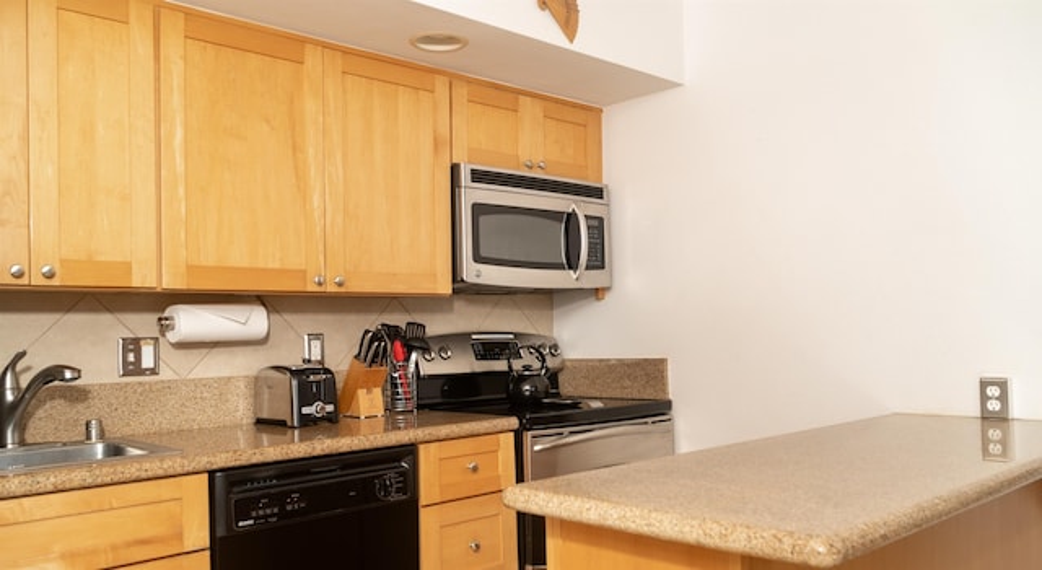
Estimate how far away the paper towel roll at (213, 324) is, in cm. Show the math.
Endpoints: (158, 324), (269, 324)
True size ≈ 33.5 cm
Size in the image = 269 - 158 = 111 px
Focal length ≈ 910 px
Distance = focal length * true size / size in the image = 910 * 33.5 / 111 = 274.6 cm
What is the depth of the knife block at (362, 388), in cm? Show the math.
Endpoints: (356, 358), (356, 418)
True size ≈ 19.4 cm
Size in the image = 418 - 358 = 60 px
Distance = focal length * true size / size in the image = 910 * 19.4 / 60 = 294.2 cm
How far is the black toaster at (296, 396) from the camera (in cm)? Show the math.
Endpoints: (253, 396), (337, 396)
True size ≈ 25.8 cm
Size in the image = 337 - 253 = 84 px
Distance = focal length * true size / size in the image = 910 * 25.8 / 84 = 279.5 cm
